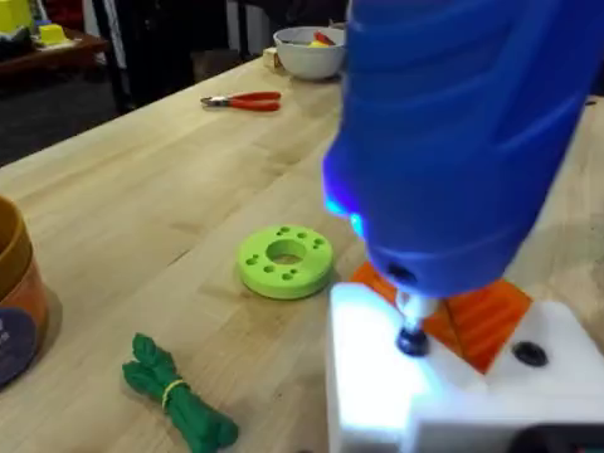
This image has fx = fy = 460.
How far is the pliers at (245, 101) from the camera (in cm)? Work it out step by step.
True size ≈ 13.1 cm
Endpoints: (200, 101), (278, 101)
Apparent size = 278 − 200 = 78 px
Depth = focal length × true size / apparent size = 460 × 13.1 / 78 = 77.3 cm
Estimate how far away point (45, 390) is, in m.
0.325
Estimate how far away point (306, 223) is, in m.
0.497
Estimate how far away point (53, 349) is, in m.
0.355
